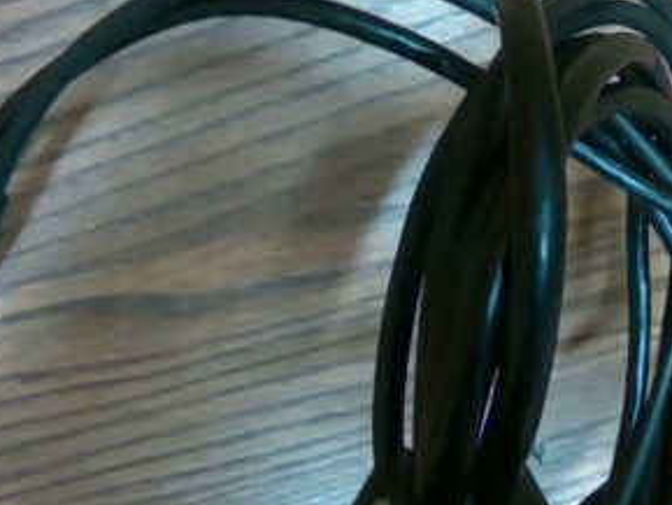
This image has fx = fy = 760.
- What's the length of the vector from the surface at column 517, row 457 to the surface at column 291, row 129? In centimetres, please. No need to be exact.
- ~12 centimetres.
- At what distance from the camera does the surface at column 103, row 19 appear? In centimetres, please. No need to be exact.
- ~18 centimetres.
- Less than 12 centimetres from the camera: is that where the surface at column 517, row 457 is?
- Yes.
